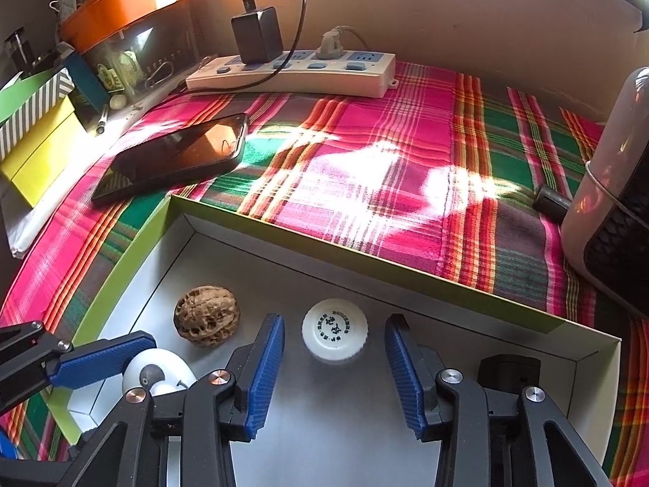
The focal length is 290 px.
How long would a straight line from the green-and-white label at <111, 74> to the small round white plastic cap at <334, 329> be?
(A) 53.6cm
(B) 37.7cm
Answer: A
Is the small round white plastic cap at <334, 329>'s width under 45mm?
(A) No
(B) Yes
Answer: B
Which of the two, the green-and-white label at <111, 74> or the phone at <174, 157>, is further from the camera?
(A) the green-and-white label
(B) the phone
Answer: A
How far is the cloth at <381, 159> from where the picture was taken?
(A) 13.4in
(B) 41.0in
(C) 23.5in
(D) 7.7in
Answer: D
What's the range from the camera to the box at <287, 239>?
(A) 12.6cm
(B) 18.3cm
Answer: A
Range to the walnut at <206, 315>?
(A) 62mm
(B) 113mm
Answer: B
